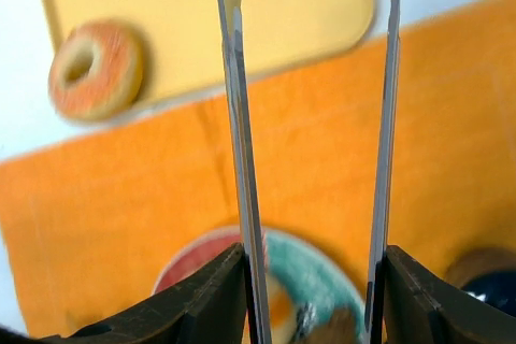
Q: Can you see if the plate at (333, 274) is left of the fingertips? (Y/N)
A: N
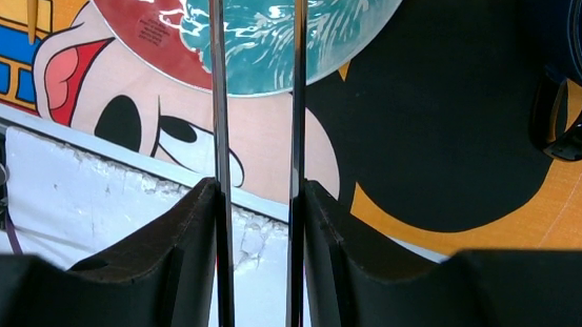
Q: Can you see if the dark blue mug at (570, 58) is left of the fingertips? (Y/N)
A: N
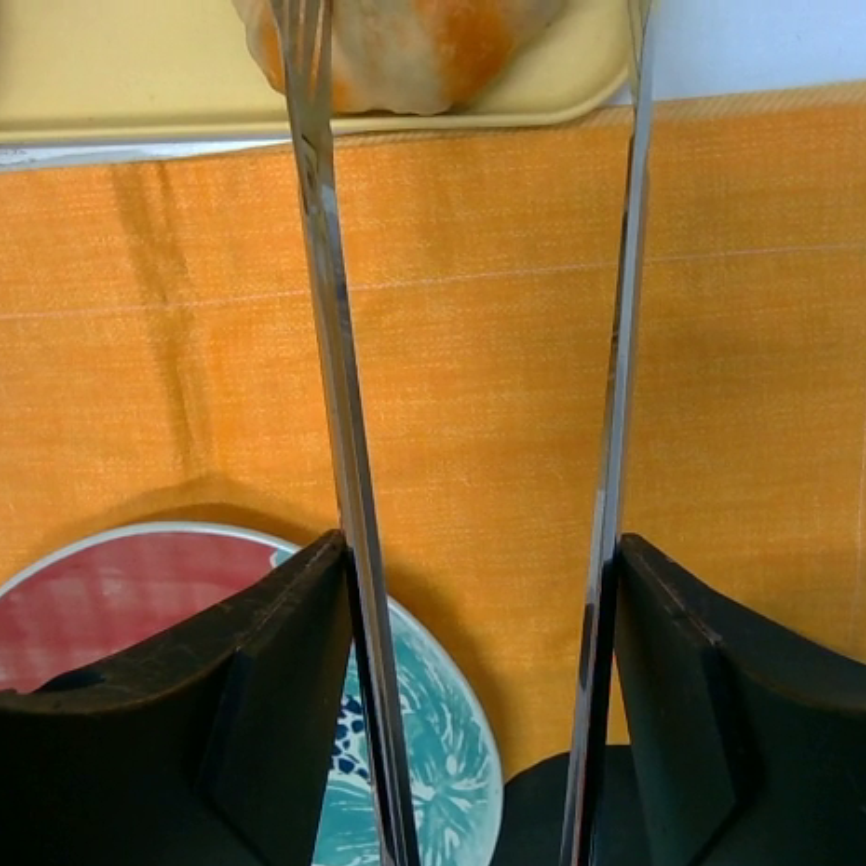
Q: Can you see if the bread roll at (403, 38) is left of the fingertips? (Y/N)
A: Y
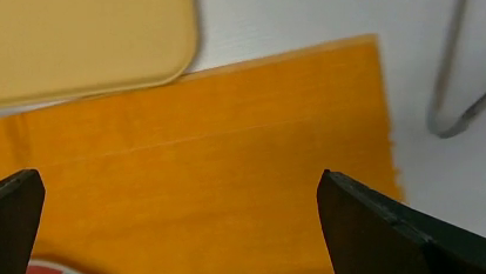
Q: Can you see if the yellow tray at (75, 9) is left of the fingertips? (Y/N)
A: Y
